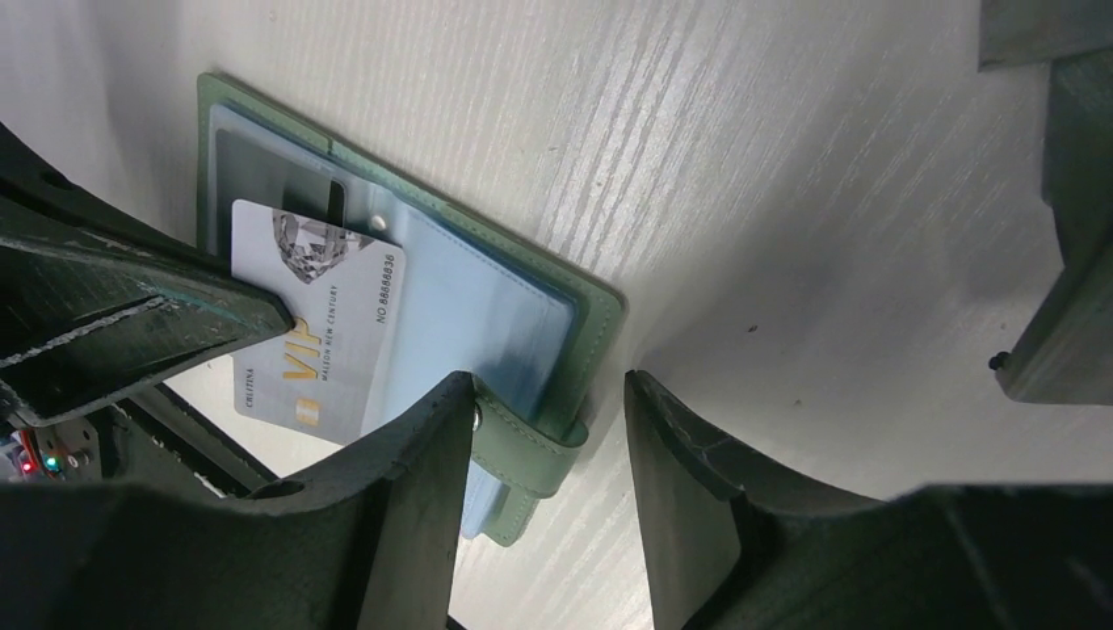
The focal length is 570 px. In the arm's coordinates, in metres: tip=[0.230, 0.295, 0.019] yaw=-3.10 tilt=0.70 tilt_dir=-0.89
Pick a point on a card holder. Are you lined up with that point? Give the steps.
Card holder: at (534, 364)
Going straight down, the gripper lands at: (563, 367)
Error right in the picture ≈ -0.009 m
Error up in the picture ≈ 0.000 m
Picture right, in the arm's axes = (cos(yaw), sin(yaw)) = (cos(-3.10), sin(-3.10)) = (-0.999, -0.042)
Picture up, in the arm's axes = (-sin(yaw), cos(yaw)) = (0.042, -0.999)
Move = error right × picture right + error up × picture up = -0.009 × (-0.999, -0.042) + 0.000 × (0.042, -0.999) = (0.009, 0.000) m
Target = tip + move = (0.230, 0.295) + (0.009, 0.000) = (0.239, 0.295) m
Length of the move = √(0.009² + 0.000²) = 0.009 m
Lined up (within 0.02 m)? 0.009 < 0.02, so yes
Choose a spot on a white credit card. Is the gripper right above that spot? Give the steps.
White credit card: at (311, 374)
Going straight down, the gripper lands at: (563, 367)
Error right in the picture ≈ -0.092 m
Error up in the picture ≈ -0.017 m
Picture right, in the arm's axes = (cos(yaw), sin(yaw)) = (cos(-3.10), sin(-3.10)) = (-0.999, -0.042)
Picture up, in the arm's axes = (-sin(yaw), cos(yaw)) = (0.042, -0.999)
Move = error right × picture right + error up × picture up = -0.092 × (-0.999, -0.042) + (-0.017) × (0.042, -0.999) = (0.091, 0.021) m
Target = tip + move = (0.230, 0.295) + (0.091, 0.021) = (0.321, 0.316) m
Length of the move = √(0.091² + 0.021²) = 0.093 m
Lined up (within 0.02 m)? 0.093 ≥ 0.02, so no
